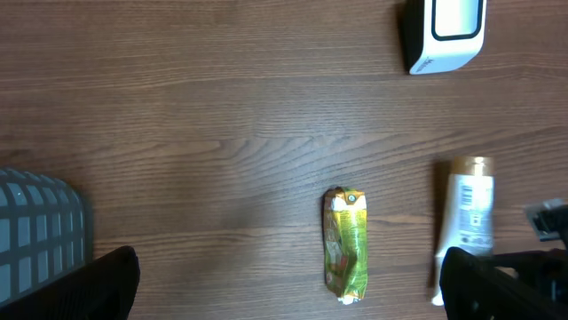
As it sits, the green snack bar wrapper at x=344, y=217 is 6cm tall.
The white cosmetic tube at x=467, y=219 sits 39cm from the camera.
